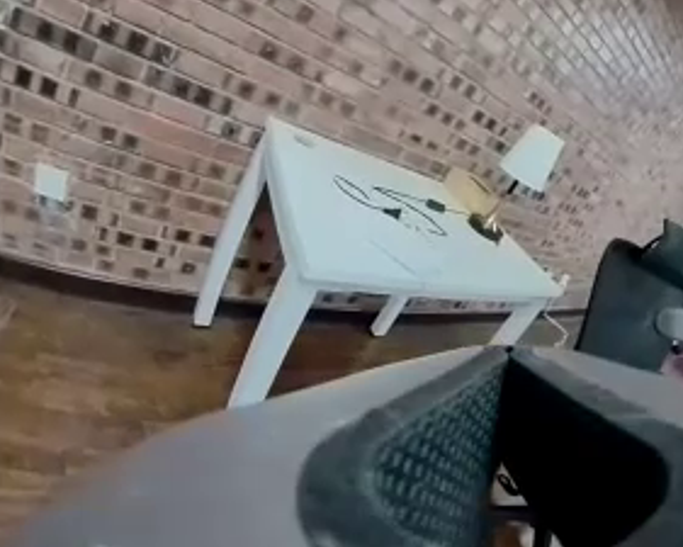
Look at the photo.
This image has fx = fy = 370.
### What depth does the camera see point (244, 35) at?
About 84.2 cm.

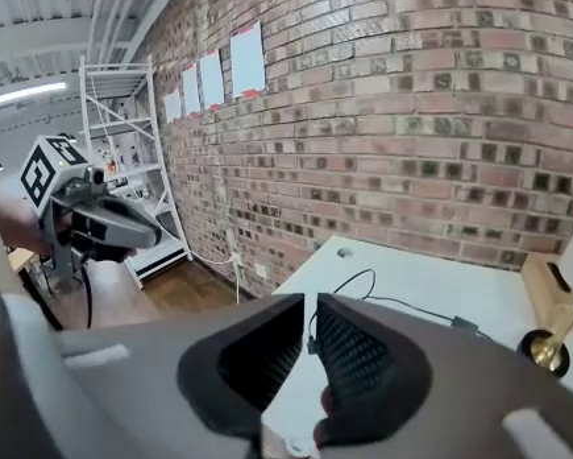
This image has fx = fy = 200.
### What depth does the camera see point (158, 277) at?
About 187.9 cm.

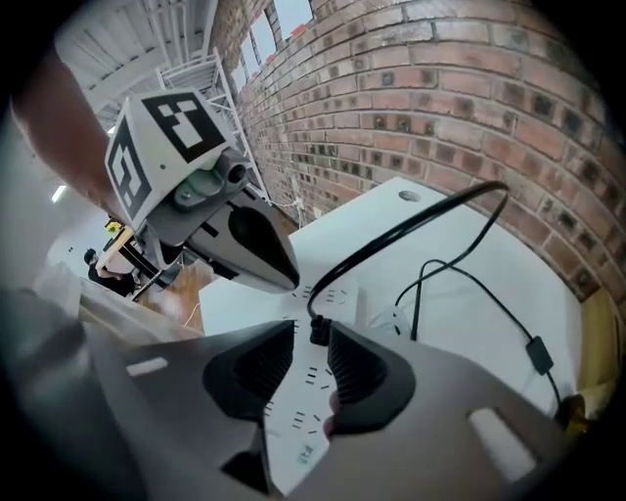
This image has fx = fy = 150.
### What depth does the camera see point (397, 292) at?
About 18.0 cm.

